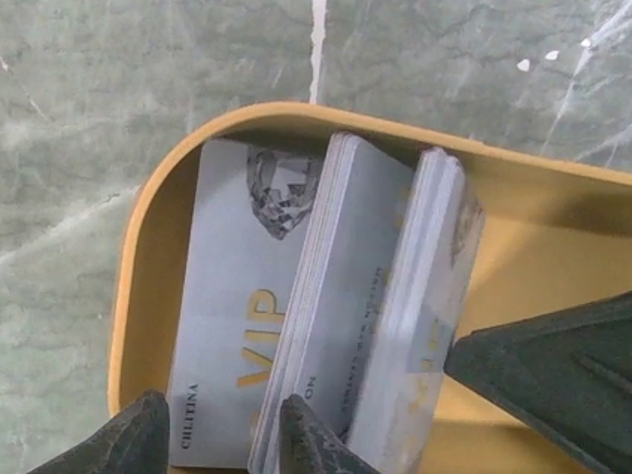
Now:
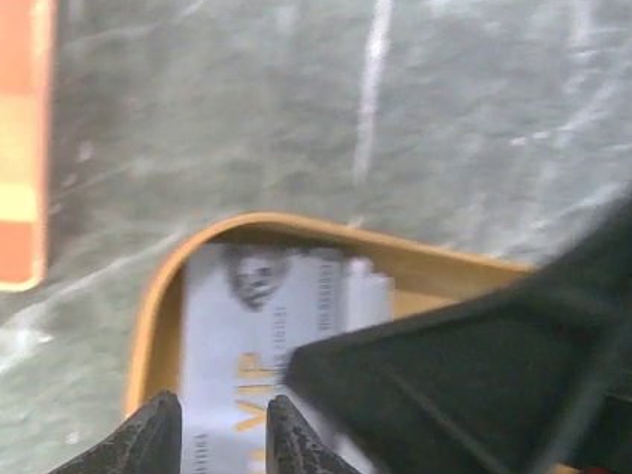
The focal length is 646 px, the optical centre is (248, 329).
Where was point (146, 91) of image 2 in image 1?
[12, 31]
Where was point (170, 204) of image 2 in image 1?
[59, 181]
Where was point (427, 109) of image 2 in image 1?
[398, 30]
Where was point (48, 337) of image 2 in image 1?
out of view
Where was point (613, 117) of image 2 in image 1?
out of view
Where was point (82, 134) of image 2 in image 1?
out of view
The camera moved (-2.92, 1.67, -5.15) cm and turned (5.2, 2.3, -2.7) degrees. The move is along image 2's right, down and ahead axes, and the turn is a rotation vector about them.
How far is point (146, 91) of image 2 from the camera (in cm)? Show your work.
Same point in image 1: (12, 31)
Lens distortion: small
Corrected for the turn = (12, 31) rotated by (-5.2, -2.3, 2.7) degrees = (4, 85)
Shift in x = 4 − 146 = -142 px
Pixels from centre = 4 − 248 = -244 px
Depth = (focal length × move right − pixels from centre × move ahead) ÷ shift = (646 × (-2.92) − (-244) × (-5.15)) ÷ (-142) = (-1886.32 − 1256.6) ÷ (-142) = -3142.92 ÷ (-142) = 22.1 cm
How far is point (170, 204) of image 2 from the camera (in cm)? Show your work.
Same point in image 1: (59, 181)
Lens distortion: small
Corrected for the turn = (59, 181) rotated by (-5.2, -2.3, 2.7) degrees = (40, 231)
Shift in x = 40 − 170 = -130 px
Pixels from centre = 40 − 248 = -208 px
Depth = (focal length × move right − pixels from centre × move ahead) ÷ shift = (646 × (-2.92) − (-208) × (-5.15)) ÷ (-130) = (-1886.32 − 1071.2) ÷ (-130) = -2957.52 ÷ (-130) = 22.8 cm
